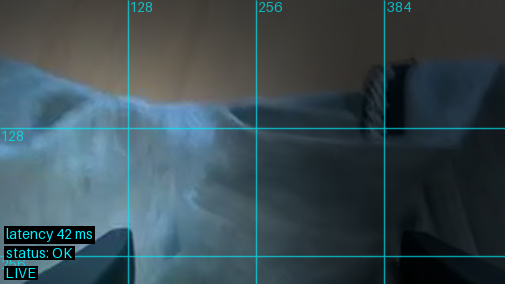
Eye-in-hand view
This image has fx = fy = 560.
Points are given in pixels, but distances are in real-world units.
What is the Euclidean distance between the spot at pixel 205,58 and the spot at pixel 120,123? ~4.0 centimeters
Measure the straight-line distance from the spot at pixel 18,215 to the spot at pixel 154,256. ~4.0 centimeters
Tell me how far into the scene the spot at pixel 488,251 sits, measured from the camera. ~13.9 centimeters
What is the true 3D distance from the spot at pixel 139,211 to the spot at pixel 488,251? ~8.5 centimeters
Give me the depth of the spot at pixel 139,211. ~13.5 centimeters
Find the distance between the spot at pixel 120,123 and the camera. ~13.9 centimeters
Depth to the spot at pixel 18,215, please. ~13.9 centimeters
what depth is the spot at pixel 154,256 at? ~12.8 centimeters
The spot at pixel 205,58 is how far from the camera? ~16.7 centimeters
